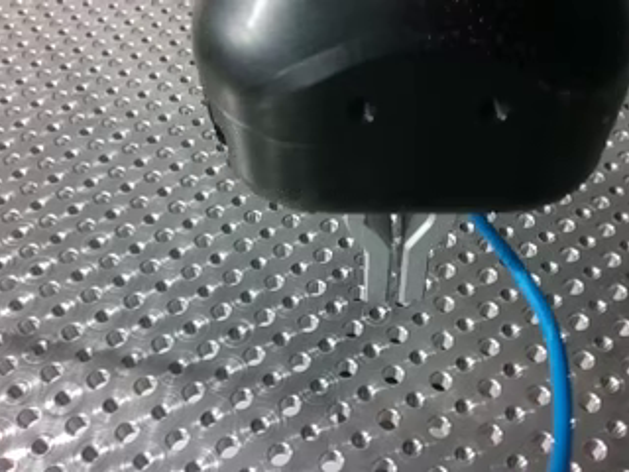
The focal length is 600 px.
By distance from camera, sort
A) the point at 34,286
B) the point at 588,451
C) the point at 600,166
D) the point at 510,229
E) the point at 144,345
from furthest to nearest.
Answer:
the point at 600,166
the point at 510,229
the point at 34,286
the point at 144,345
the point at 588,451

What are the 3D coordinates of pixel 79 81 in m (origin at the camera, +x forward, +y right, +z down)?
(0.392, -0.149, -0.098)

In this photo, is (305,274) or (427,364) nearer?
(427,364)

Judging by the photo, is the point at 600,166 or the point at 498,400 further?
the point at 600,166

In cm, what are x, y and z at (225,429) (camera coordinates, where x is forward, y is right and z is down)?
(23.6, -3.5, 7.6)

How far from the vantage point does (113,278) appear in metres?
0.286

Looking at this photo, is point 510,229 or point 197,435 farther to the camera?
point 510,229

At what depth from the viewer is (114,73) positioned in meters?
0.398

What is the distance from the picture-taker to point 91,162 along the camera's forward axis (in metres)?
0.341

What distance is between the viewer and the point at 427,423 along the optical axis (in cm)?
23.5

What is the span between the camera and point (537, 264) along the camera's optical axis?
28.8 centimetres

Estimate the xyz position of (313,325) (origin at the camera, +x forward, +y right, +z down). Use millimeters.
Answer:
(269, 0, 40)

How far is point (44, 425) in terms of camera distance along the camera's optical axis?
0.238 meters

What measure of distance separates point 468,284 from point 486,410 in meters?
0.064

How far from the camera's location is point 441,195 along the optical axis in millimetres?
98

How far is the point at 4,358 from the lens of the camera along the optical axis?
0.850ft

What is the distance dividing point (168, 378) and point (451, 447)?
0.118 metres

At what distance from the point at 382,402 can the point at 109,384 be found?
4.42 inches

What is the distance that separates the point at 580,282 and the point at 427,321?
0.079 m

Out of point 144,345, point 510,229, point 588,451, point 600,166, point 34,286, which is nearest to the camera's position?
point 588,451

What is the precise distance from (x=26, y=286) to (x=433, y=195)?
0.792 ft

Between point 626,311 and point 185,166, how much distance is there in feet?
0.782

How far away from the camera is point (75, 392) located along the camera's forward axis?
24.8 centimetres
